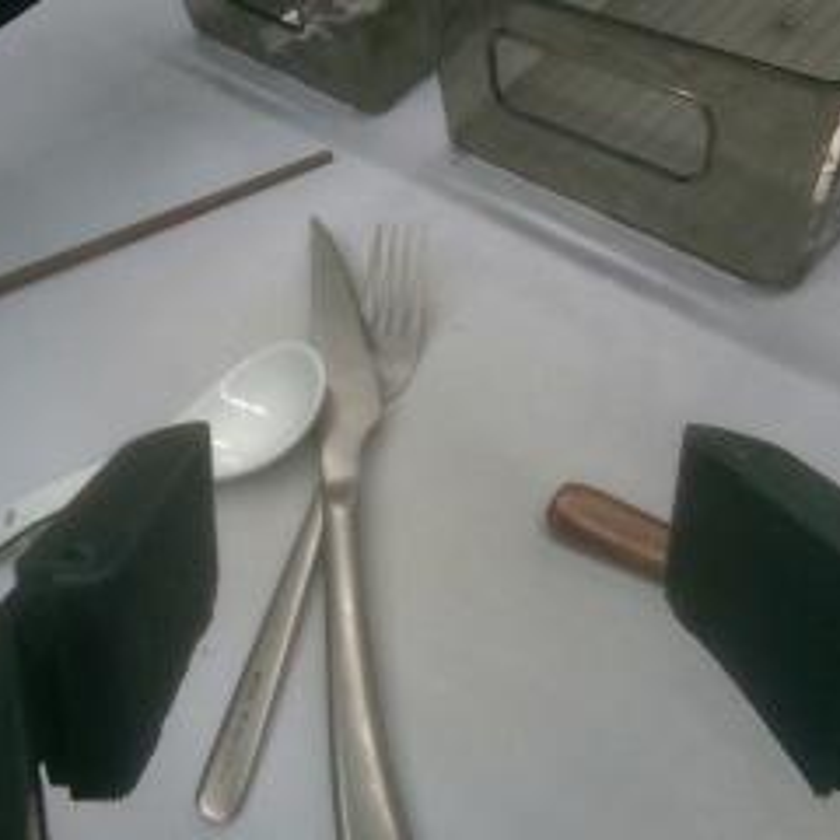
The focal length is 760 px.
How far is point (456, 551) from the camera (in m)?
0.222
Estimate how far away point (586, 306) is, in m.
0.260
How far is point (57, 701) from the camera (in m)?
0.068
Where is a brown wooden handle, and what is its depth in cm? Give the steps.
Location: (607, 526)
Edges: (601, 551), (626, 501)
Size in the image = sqrt((626 - 601)^2 + (551 - 501)^2) = 56 px
Physical size ≈ 1.6 cm
Depth = focal length * physical size / size in the image = 760 * 1.6 / 56 = 21.7 cm
